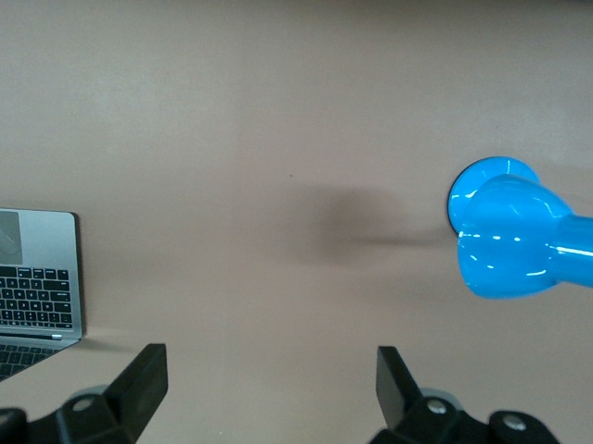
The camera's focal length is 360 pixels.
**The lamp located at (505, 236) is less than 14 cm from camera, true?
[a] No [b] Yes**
a

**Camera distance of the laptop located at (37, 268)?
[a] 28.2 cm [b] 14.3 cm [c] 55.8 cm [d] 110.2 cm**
c

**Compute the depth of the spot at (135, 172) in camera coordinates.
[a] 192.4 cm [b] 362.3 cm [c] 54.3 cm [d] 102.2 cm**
c

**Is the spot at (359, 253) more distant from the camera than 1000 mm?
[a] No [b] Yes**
a

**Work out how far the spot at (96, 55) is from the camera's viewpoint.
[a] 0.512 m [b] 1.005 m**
a

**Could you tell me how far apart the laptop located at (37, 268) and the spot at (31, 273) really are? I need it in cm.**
1.3 cm.

